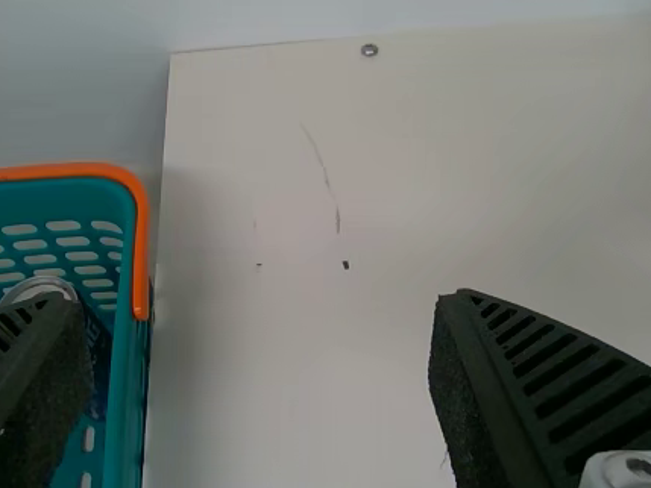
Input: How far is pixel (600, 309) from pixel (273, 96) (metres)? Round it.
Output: 0.28
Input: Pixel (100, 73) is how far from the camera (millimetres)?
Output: 511
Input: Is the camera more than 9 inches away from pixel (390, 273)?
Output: Yes
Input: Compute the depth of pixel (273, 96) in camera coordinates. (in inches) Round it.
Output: 19
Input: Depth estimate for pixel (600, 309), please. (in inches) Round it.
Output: 15
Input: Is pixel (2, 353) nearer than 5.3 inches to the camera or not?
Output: Yes
